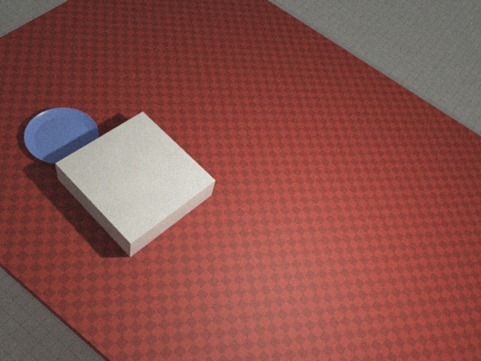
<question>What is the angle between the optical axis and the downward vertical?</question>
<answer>35 degrees.</answer>
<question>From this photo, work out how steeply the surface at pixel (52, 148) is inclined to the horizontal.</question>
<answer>0 degrees.</answer>
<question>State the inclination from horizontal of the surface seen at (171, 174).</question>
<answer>0 degrees.</answer>
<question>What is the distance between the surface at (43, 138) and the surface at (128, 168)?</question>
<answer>9 in.</answer>
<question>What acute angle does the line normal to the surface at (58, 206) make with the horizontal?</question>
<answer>90 degrees.</answer>
